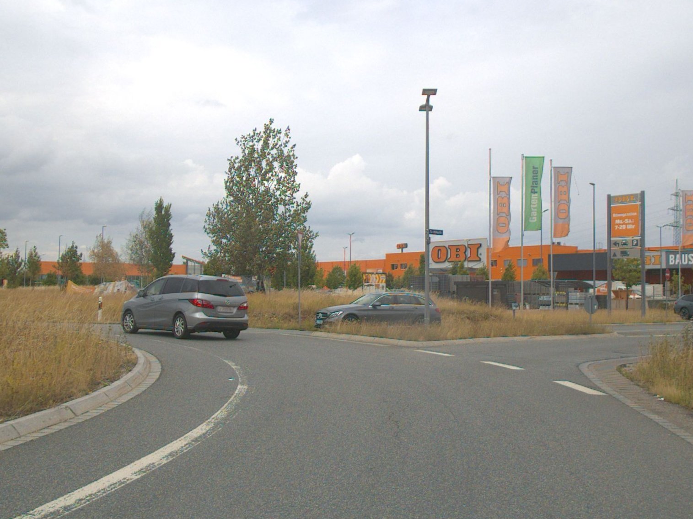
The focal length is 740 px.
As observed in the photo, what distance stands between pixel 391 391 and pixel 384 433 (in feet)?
9.62

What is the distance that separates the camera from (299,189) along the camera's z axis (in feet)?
149

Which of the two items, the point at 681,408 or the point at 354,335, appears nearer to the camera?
the point at 681,408

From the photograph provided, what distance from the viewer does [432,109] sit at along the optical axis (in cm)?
2356

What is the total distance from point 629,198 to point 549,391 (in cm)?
3730

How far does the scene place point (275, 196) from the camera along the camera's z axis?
46699 millimetres

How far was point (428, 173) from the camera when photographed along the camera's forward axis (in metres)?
22.7

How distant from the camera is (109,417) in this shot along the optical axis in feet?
25.7

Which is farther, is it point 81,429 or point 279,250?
point 279,250

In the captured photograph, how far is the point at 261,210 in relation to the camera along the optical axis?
146 feet

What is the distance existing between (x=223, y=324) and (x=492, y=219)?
2871 cm

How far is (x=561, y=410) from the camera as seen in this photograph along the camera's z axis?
8.99 metres

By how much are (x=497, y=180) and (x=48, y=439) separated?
3970cm

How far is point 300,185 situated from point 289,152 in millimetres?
2523

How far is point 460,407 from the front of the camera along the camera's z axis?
901 cm

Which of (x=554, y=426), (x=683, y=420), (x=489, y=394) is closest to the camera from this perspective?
(x=554, y=426)

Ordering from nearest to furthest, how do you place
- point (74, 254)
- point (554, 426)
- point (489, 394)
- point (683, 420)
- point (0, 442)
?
point (0, 442) < point (554, 426) < point (683, 420) < point (489, 394) < point (74, 254)

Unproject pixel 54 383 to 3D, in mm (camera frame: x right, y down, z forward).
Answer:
(-3458, 1396, 8686)

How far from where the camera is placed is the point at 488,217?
44.1m

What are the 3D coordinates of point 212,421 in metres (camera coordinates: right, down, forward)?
(-1.41, 1.63, 7.78)

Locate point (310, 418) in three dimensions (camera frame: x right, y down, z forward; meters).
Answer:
(-0.40, 1.68, 8.19)

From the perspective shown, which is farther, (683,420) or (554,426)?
(683,420)

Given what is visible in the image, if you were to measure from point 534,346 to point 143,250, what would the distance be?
42308 mm
